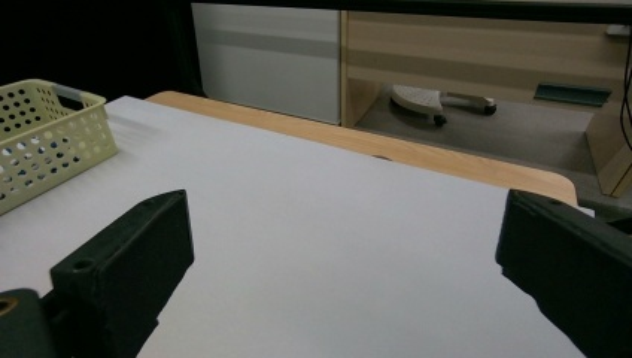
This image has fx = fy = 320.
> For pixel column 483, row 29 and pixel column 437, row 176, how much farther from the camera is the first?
approx. 76.2 centimetres
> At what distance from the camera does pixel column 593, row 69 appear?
approx. 109.8 centimetres
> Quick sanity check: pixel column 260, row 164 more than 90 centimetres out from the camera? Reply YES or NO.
NO
